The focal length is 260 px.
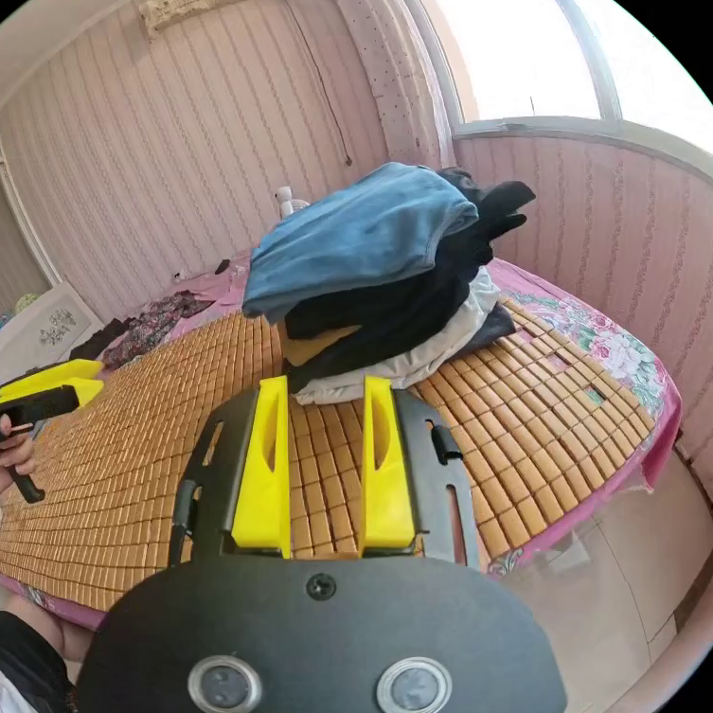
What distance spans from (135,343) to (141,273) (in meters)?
1.207

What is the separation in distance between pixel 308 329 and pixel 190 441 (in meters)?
0.310

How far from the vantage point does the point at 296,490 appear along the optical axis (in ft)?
0.977

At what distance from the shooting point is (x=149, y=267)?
60.61 inches

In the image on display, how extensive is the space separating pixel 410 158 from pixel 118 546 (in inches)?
83.41

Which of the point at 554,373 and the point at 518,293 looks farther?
the point at 518,293

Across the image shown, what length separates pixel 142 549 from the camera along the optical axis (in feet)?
0.783

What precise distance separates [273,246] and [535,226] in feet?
3.910

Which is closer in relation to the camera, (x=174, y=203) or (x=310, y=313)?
(x=310, y=313)

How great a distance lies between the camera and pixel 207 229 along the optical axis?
5.189ft

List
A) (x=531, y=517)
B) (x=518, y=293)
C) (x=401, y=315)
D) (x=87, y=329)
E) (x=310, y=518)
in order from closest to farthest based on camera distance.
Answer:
(x=531, y=517) < (x=310, y=518) < (x=401, y=315) < (x=518, y=293) < (x=87, y=329)

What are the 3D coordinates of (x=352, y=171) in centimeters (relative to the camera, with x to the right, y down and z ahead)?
(1.1, -135.0, 169.9)

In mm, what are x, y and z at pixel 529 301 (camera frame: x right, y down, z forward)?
(353, -114, 478)

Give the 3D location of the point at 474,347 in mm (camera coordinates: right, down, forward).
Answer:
(187, -15, 400)

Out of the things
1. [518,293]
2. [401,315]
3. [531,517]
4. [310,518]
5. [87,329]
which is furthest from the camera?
[87,329]

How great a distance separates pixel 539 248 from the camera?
0.987m

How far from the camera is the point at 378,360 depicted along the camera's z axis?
1.238ft

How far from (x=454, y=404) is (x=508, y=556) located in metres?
0.197

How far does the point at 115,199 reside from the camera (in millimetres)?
1175

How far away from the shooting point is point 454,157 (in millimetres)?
1157

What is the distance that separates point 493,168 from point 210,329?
1.456 meters

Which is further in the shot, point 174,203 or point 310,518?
point 174,203

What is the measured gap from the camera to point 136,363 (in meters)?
0.764
